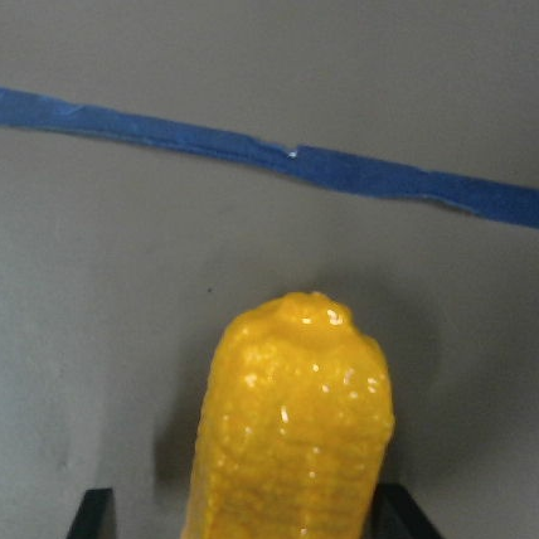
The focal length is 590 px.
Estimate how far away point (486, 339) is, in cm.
15.7
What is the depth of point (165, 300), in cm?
15.7
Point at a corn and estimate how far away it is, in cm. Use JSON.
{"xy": [295, 425], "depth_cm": 12.5}
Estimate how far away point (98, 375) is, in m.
0.161
